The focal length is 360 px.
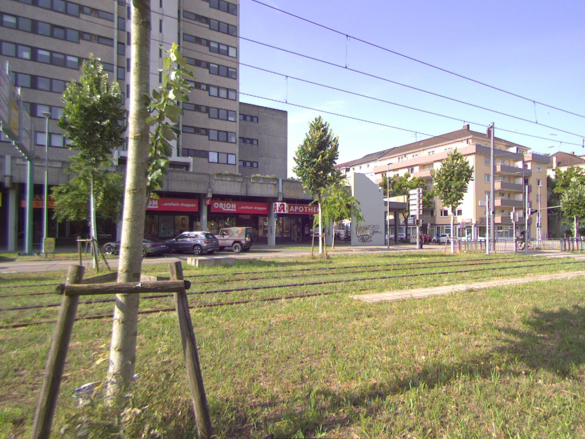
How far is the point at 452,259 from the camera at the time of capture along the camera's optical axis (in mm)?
16464

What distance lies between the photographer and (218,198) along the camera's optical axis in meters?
35.3

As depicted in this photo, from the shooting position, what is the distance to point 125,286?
8575mm

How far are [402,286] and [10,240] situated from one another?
100 ft

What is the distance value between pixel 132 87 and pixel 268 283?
293 inches

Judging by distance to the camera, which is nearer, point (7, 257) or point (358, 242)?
point (7, 257)

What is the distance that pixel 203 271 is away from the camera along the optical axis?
11681 mm

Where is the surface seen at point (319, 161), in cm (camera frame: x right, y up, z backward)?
(130, 269, -1734)

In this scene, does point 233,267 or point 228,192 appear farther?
point 228,192

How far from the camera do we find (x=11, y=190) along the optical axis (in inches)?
1099

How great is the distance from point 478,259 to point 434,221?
50655 mm

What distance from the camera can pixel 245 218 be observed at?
4251 cm

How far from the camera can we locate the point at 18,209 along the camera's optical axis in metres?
32.6

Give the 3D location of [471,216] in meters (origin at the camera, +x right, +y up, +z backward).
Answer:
(29.28, 0.44, -57.68)

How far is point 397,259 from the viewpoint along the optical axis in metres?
16.1

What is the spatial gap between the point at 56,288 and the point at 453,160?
2123 centimetres

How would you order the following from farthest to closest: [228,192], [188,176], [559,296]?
[228,192], [188,176], [559,296]

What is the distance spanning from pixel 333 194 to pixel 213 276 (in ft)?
75.3

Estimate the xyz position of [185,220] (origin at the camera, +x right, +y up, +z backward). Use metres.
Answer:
(-11.43, -0.12, -39.39)

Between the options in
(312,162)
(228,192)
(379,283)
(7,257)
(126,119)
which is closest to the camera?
(126,119)

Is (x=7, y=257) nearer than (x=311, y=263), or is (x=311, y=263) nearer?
(x=311, y=263)

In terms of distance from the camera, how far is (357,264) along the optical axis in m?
13.9

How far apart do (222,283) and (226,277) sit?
2.61 ft
